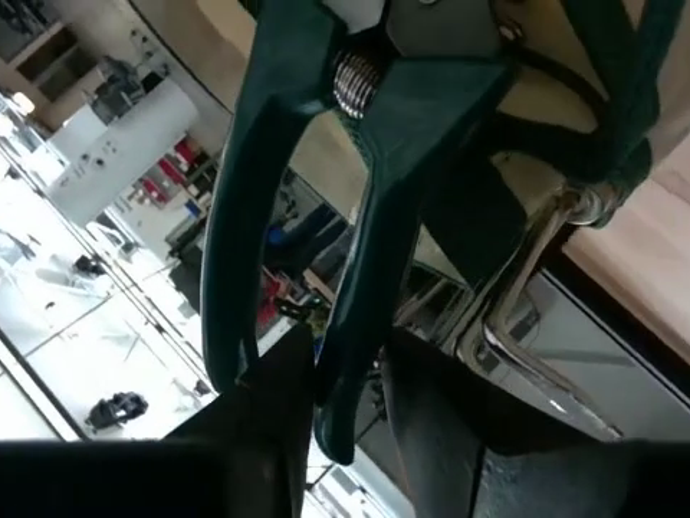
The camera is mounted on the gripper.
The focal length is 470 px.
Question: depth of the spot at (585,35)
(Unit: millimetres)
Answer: 94 millimetres

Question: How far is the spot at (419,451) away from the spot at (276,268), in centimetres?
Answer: 303.2 centimetres

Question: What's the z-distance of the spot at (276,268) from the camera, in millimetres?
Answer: 3076 millimetres

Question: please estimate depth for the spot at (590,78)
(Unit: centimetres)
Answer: 9.7 centimetres

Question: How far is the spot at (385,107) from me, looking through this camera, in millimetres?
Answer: 90 millimetres

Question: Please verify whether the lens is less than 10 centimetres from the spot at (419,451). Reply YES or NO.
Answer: YES

